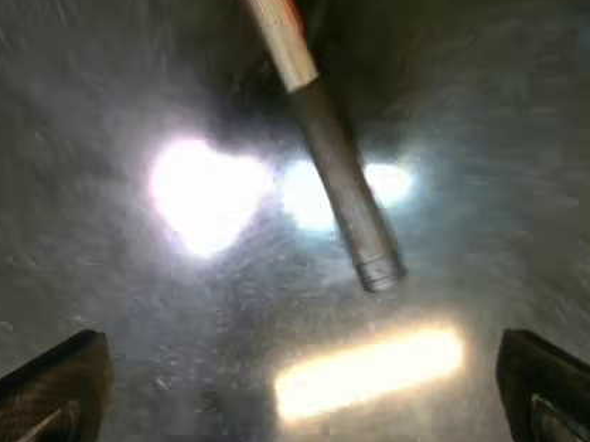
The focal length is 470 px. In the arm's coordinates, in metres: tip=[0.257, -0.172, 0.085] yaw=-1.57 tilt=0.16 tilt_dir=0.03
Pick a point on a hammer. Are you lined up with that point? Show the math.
Hammer: pixel (333, 191)
Where the gripper would land: (309, 209)
Offset right in the image: about 0.008 m
Offset up in the image: about 0.007 m
Image right, in the arm's axes = (cos(yaw), sin(yaw)) = (cos(-1.57), sin(-1.57)) = (0.001, -1.000)
Image up, in the arm's axes = (-sin(yaw), cos(yaw)) = (1.000, 0.001)
Move = offset right * image right + offset up * image up = 0.008 * (0.001, -1.000) + 0.007 * (1.000, 0.001) = (0.007, -0.008) m
New position = tip + move = (0.257, -0.172) + (0.007, -0.008) = (0.264, -0.180) m
Distance to move = sqrt(0.007^2 + (-0.008)^2) = 0.011 m
Lined up (within 0.02 m)? 0.011 < 0.02, so yes
